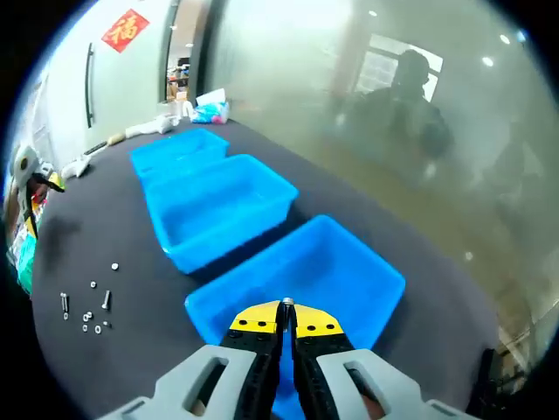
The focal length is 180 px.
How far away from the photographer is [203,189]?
242 millimetres

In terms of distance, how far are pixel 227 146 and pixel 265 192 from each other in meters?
0.12

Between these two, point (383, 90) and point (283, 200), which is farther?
point (383, 90)

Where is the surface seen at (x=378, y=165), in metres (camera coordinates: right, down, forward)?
(0.175, -0.096, 0.318)

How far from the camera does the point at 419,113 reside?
0.712ft

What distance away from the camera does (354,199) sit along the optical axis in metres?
0.33

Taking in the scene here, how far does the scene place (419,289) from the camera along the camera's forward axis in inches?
8.04

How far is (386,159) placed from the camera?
30.2 centimetres

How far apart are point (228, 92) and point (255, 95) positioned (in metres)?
0.15

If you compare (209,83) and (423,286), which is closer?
(423,286)

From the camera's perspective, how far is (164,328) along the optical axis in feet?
0.40

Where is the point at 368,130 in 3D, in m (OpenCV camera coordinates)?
(0.152, -0.160, 0.301)

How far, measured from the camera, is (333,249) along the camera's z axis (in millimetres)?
197

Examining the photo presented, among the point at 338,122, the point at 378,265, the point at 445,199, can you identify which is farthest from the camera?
the point at 338,122

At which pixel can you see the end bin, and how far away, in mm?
[349, 276], 190 mm

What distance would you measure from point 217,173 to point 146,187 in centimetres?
11.8

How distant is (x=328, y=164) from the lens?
0.39 m
